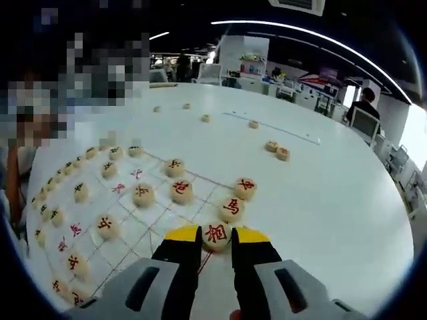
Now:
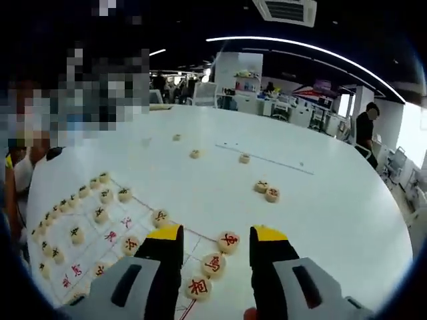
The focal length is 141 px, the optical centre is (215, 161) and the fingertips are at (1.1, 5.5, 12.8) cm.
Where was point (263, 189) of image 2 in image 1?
[274, 148]
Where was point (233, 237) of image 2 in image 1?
[250, 182]
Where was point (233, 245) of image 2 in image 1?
[250, 189]
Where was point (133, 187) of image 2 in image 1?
[144, 143]
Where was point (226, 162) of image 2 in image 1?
[235, 126]
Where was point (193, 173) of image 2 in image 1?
[205, 133]
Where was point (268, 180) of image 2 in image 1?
[277, 143]
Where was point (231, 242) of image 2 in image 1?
[248, 186]
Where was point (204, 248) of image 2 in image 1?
[221, 194]
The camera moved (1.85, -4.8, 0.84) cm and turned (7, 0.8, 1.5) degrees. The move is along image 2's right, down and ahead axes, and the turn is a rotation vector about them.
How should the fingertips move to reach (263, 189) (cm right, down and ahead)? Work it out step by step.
Same point in image 1: (274, 148)
Lens distortion: too large to triangulate
Estimated depth ~ 23.9 cm
Right of the camera ~ 8.6 cm
Down from the camera ~ 5.0 cm
From the fingertips = (right, down, depth) - fingertips = (8.6, 5.0, 23.9) - (1.1, 5.5, 12.8) = (7.5, -0.5, 11.1) cm
Between the fingers? no
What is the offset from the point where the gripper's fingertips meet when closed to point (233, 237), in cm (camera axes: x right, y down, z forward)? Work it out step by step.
Same point in image 1: (250, 182)
Lens distortion: too large to triangulate
Estimated depth ~ 15.3 cm
Right of the camera ~ 2.2 cm
Down from the camera ~ 9.2 cm
From the fingertips = (right, down, depth) - fingertips = (2.2, 9.2, 15.3) - (1.1, 5.5, 12.8) = (1.1, 3.7, 2.5) cm
Between the fingers? no
